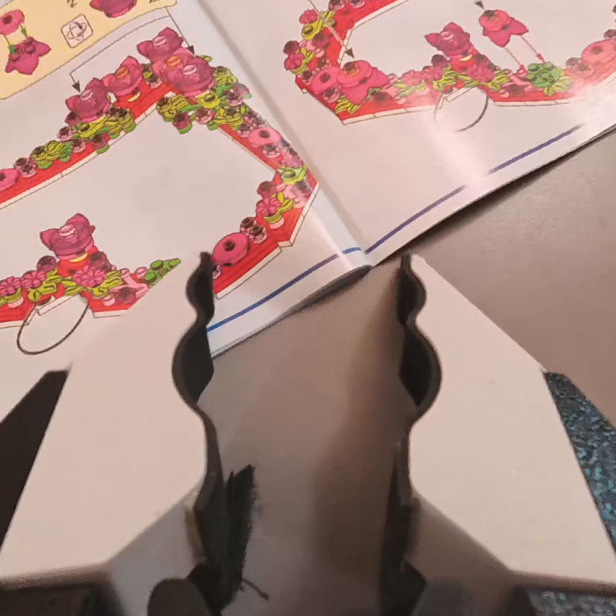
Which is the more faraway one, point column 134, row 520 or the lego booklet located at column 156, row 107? The lego booklet located at column 156, row 107.
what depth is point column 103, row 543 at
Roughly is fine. Approx. 6 cm.
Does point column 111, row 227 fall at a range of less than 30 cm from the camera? Yes.
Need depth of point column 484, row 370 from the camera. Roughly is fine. Approx. 9 cm.
